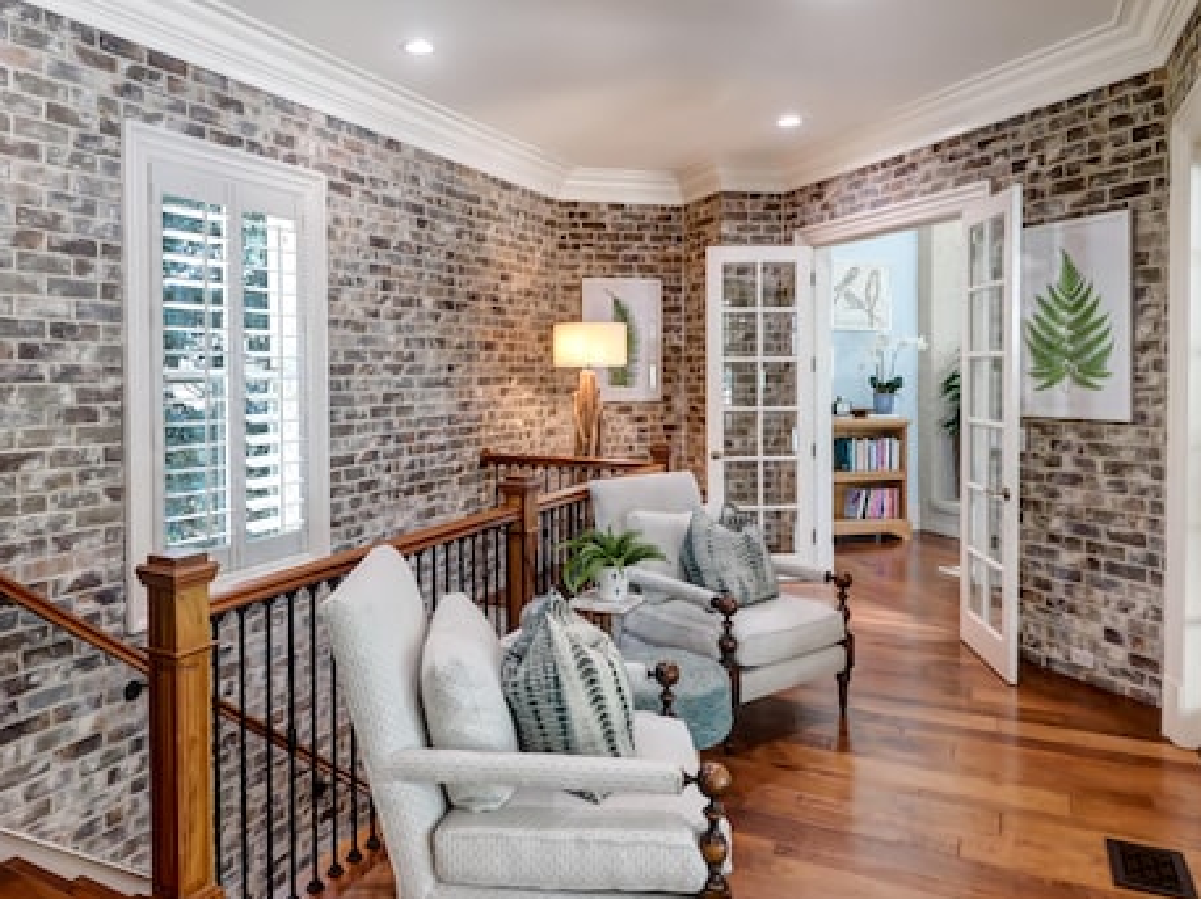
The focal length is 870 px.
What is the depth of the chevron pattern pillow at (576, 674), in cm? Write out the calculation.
Opposite edges: (554, 591), (554, 754)
Real size ~ 38.1 cm
Size in pixels = 754 - 591 = 163 px
Depth = focal length * real size / size in pixels = 870 * 38.1 / 163 = 203.4 cm
